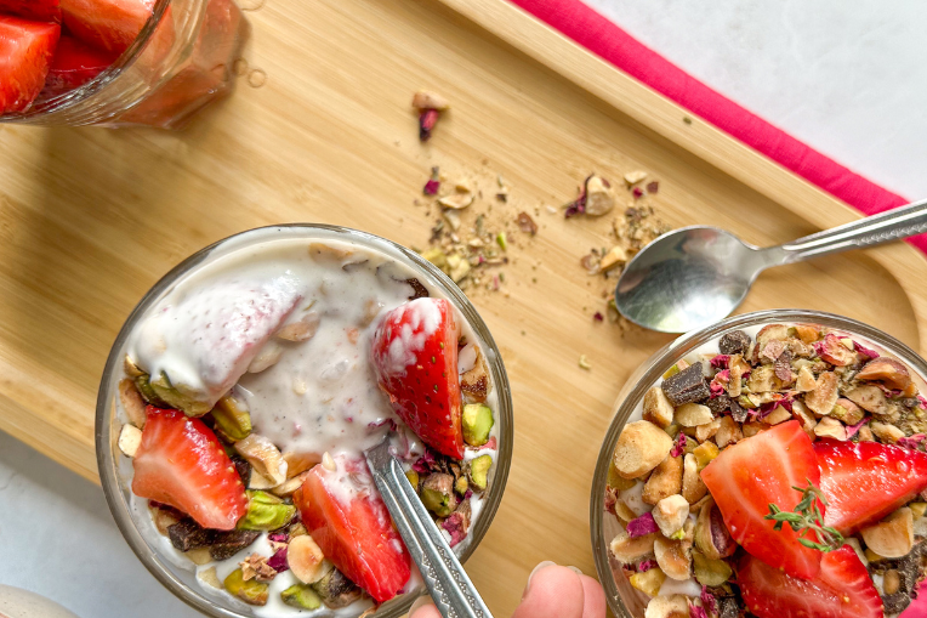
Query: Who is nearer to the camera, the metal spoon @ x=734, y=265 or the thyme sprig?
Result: The thyme sprig is closer to the camera.
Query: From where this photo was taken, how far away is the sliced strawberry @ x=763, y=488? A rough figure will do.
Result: It's 229 mm away.
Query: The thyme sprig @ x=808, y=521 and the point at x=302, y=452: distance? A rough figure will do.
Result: Around 117 mm.
